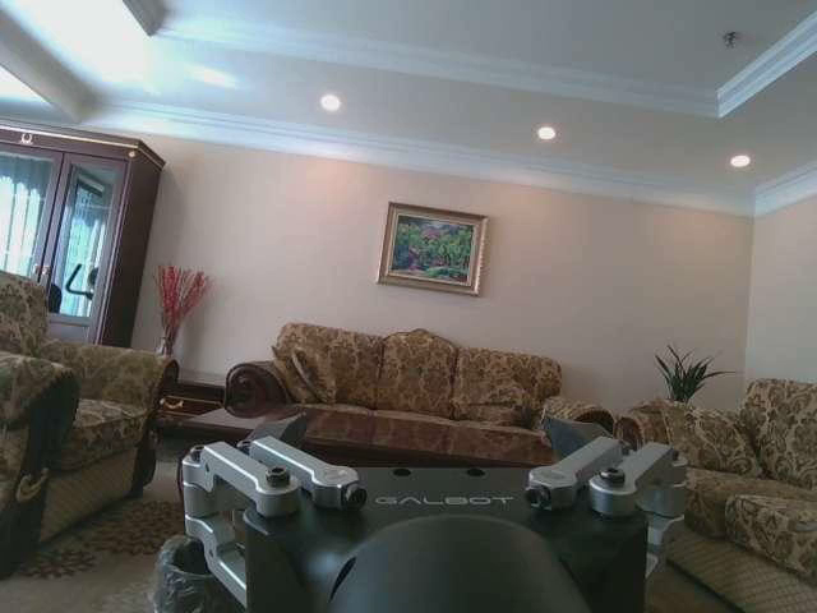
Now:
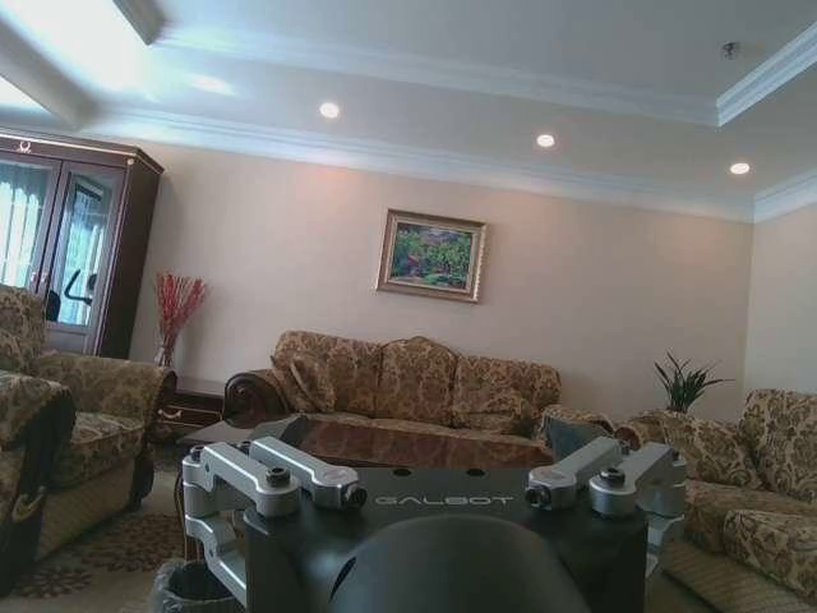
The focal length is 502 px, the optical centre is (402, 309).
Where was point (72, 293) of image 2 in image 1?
[73, 287]
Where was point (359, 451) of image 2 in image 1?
[360, 441]
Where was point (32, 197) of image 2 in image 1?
[33, 190]
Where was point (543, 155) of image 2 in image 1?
[544, 147]
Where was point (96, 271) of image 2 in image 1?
[97, 265]
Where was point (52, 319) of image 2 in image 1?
[54, 311]
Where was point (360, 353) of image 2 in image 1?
[361, 345]
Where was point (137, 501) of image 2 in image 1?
[139, 488]
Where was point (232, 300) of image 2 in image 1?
[234, 293]
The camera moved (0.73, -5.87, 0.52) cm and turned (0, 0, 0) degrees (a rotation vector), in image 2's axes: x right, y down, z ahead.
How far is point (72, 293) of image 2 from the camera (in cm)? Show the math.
Same point in image 1: (73, 287)
Lens distortion: small
Corrected for the turn = (73, 287) rotated by (0, 0, 0) degrees = (73, 287)
Parallax in y = 287 - 293 = -6 px, too small to triangulate
Estimated depth ≈ 347.1 cm
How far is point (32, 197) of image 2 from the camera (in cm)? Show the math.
Same point in image 1: (33, 190)
Lens distortion: small
Corrected for the turn = (33, 190) rotated by (0, 0, 0) degrees = (33, 190)
Parallax in y = 190 - 197 = -7 px, too small to triangulate
Estimated depth ≈ 346.2 cm
